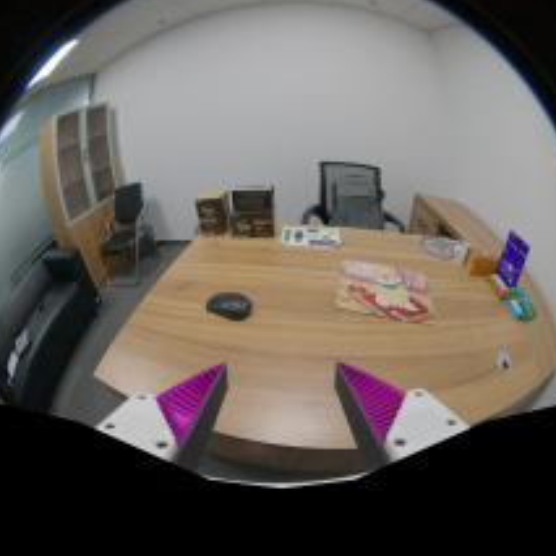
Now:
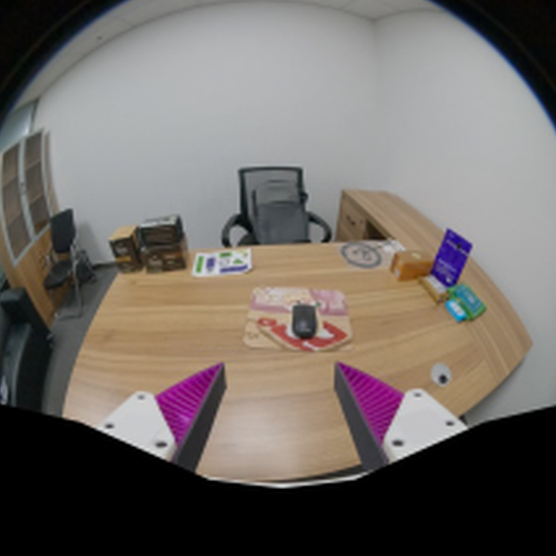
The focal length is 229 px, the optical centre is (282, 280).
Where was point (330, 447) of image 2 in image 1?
hidden
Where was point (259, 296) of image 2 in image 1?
[349, 267]
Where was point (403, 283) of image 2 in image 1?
[473, 277]
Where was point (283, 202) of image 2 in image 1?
[361, 197]
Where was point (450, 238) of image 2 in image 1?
[512, 240]
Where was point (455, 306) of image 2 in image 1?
[515, 304]
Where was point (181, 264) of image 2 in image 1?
[269, 232]
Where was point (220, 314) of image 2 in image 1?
[310, 278]
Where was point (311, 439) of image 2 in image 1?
hidden
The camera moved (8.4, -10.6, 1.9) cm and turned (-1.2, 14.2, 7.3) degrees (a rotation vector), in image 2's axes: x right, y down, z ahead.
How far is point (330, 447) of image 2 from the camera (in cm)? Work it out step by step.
Same point in image 1: hidden, so can't triangulate
Depth ≈ 32.4 cm
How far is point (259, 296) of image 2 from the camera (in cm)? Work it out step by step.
Same point in image 1: (349, 267)
Lens distortion: small
Without the rotation = (349, 267) rotated by (1.2, -14.2, -7.3) degrees = (288, 258)
Parallax in y = 258 - 296 = -38 px
Pixels from centre = 258 - 280 = -22 px
Depth = (focal length · move down - pixels from centre · move ahead) / parallax = (229 · (-10.6) - (-22) · 1.9) / (-38) = (-2427.4 - (-41.8)) / (-38) = -2385.6 / (-38) = 62.8 cm
